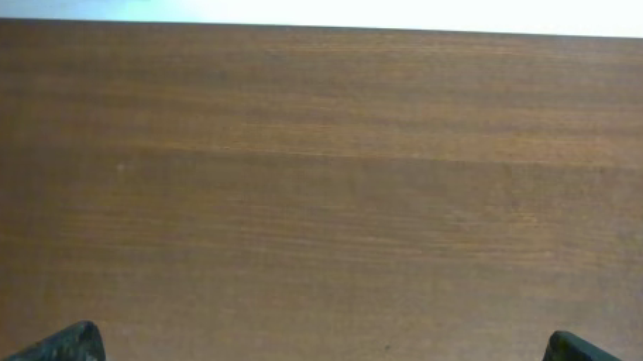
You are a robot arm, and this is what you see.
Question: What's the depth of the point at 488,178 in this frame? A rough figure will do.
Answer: 0.46 m

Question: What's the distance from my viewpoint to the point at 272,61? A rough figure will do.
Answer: 0.51 m

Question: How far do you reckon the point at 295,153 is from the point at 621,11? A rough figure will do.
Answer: 0.36 m

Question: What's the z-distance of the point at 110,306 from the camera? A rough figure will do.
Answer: 0.45 m

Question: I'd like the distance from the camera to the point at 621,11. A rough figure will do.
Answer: 0.45 m

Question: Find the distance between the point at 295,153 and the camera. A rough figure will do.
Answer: 0.48 m

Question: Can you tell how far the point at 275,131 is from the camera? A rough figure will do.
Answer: 0.49 m

